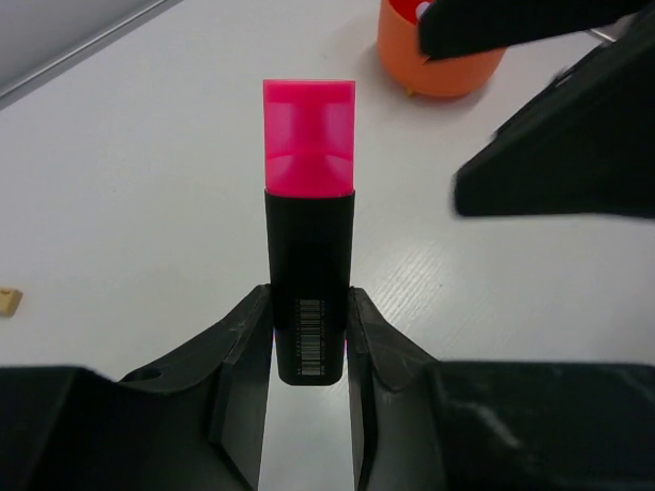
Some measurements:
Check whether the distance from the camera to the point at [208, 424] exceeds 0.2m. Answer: No
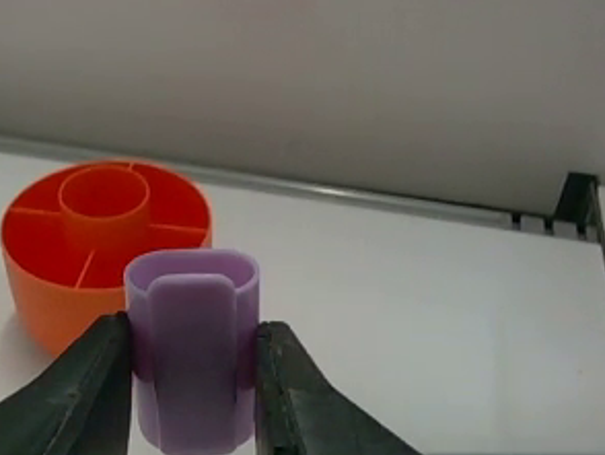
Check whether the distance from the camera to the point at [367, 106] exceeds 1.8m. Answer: No
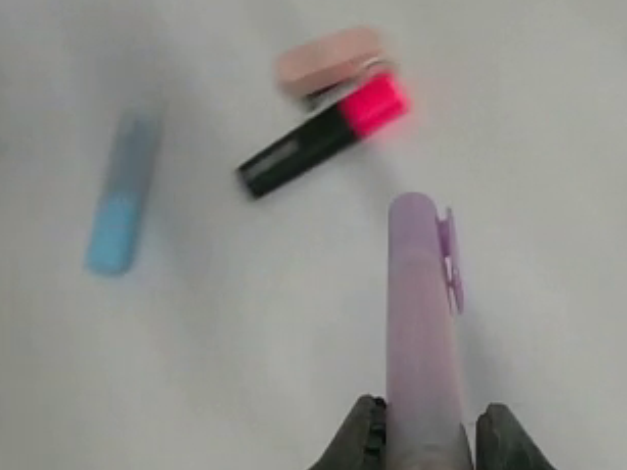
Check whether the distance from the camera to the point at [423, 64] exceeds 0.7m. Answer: No
